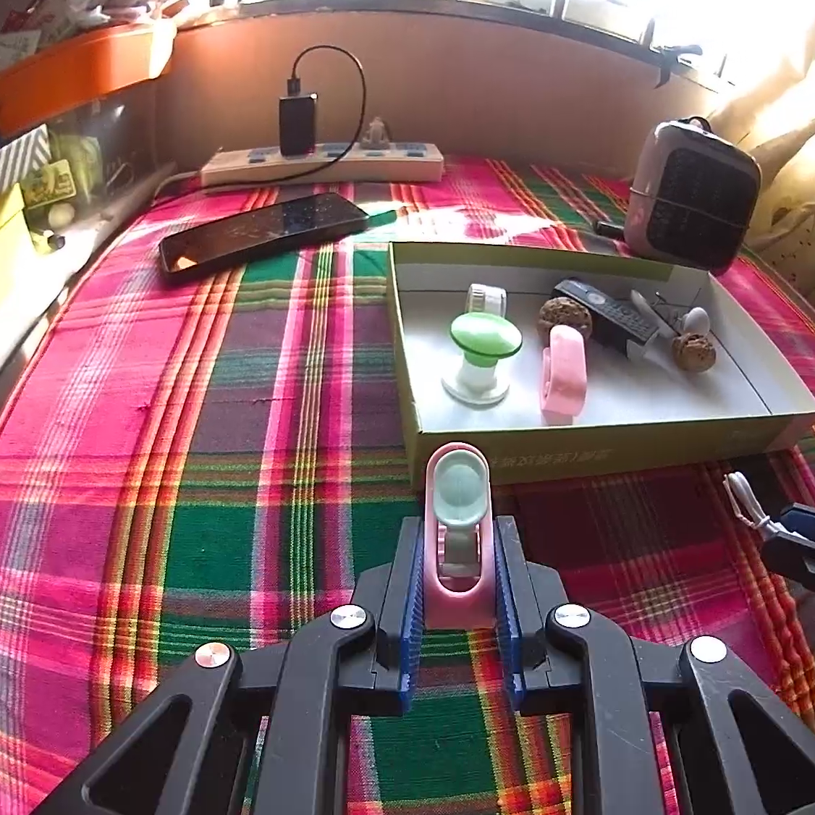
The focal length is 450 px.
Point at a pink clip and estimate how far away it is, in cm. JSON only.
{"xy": [454, 602], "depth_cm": 9.9}
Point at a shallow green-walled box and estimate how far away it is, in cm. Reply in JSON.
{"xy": [635, 390], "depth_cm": 23.8}
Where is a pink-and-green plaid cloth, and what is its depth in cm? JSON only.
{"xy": [192, 472], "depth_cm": 16.8}
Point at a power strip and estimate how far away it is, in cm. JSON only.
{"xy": [405, 161], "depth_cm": 40.0}
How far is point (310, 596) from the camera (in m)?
0.145
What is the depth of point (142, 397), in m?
0.189
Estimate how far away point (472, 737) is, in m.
0.119
